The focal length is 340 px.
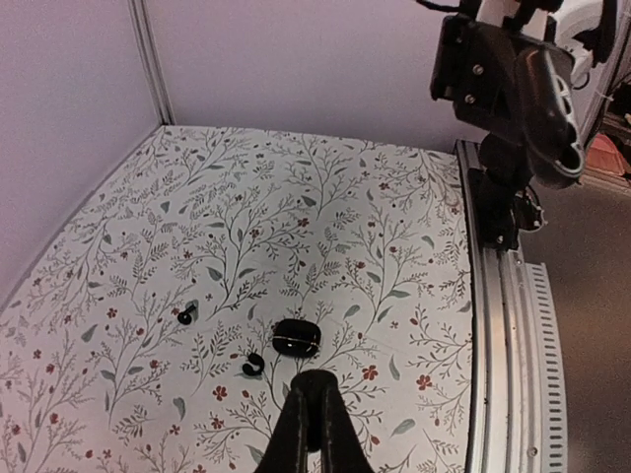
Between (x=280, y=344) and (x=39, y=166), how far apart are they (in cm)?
53.3

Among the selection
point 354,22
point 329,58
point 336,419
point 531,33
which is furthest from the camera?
point 329,58

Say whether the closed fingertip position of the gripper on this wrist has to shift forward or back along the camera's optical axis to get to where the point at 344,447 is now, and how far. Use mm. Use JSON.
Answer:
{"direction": "back", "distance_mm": 31}

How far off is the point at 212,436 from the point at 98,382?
16.6 centimetres

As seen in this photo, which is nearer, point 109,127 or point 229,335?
point 229,335

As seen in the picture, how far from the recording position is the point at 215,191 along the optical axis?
57.2 cm

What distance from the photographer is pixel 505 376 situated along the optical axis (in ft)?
1.081

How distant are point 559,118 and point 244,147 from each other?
63.1 centimetres

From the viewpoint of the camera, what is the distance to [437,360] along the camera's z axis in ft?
1.162

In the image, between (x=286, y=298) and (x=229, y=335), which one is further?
(x=286, y=298)

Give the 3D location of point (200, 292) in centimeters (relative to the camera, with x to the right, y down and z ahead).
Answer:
(-15.0, 8.1, 42.9)

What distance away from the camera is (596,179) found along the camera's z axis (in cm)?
59.2

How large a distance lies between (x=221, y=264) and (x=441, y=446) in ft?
1.192

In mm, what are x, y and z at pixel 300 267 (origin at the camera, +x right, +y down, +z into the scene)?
(-17, 48, 455)

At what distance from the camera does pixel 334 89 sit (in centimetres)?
66.9

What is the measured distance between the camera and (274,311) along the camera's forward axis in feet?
1.339

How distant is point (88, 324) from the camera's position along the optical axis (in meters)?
0.388

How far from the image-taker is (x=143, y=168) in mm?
636

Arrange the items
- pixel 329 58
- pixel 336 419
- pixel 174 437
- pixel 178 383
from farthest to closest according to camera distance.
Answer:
pixel 329 58 > pixel 178 383 > pixel 174 437 > pixel 336 419

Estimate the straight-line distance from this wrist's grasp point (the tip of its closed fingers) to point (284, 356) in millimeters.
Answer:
290

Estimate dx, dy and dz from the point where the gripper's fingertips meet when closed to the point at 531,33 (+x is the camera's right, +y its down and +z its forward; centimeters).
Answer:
(15.2, -18.9, 7.8)

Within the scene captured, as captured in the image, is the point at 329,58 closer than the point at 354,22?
No

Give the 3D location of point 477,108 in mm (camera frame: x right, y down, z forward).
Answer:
(106, -79, 189)

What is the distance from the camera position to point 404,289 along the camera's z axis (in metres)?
0.426

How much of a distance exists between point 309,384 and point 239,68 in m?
0.734

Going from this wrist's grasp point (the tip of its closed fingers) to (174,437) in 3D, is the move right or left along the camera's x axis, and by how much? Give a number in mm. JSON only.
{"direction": "left", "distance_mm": 150}

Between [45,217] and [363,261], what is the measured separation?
579 millimetres
